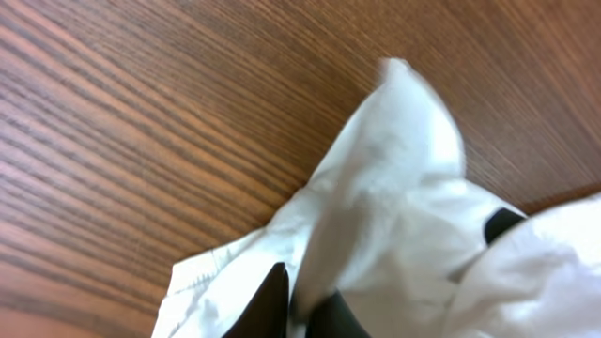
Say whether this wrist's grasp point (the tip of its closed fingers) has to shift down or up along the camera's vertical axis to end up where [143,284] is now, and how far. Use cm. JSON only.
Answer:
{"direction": "down", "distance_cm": 2.4}

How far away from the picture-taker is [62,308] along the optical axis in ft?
0.47

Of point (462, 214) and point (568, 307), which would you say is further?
point (568, 307)

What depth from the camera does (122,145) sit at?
0.413 feet

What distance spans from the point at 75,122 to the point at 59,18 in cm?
3.7

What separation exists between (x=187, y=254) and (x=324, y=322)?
0.11 m

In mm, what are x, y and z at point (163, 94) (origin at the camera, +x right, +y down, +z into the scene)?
(-56, -31, 123)

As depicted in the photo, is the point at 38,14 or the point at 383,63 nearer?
the point at 38,14

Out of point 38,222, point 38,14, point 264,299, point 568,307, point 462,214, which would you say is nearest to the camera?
point 264,299

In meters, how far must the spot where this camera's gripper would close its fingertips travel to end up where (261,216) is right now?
0.06

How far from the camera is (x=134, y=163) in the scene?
130mm

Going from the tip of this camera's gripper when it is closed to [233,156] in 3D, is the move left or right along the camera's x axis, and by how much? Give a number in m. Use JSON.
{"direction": "left", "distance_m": 0.030}

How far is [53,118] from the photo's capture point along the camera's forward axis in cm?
11.6

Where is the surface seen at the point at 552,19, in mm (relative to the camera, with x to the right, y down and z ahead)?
(129, -77, 155)

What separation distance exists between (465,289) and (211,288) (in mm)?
150

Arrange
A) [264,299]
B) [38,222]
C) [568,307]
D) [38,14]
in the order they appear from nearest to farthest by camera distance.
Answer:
1. [264,299]
2. [38,14]
3. [38,222]
4. [568,307]

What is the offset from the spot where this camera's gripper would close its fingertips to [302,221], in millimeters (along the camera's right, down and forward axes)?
(2, -8, 57)

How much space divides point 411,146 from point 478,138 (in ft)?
0.15

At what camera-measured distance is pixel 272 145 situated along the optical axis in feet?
0.47

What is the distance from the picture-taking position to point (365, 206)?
0.16 meters

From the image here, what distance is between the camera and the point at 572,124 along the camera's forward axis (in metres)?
0.18

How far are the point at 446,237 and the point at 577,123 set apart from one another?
0.11 meters

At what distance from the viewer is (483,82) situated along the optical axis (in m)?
0.16

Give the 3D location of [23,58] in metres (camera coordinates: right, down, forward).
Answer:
(-0.099, -0.040, 0.107)

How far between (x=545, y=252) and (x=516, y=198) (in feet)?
0.13

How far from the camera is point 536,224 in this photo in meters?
0.19

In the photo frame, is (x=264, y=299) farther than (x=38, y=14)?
No
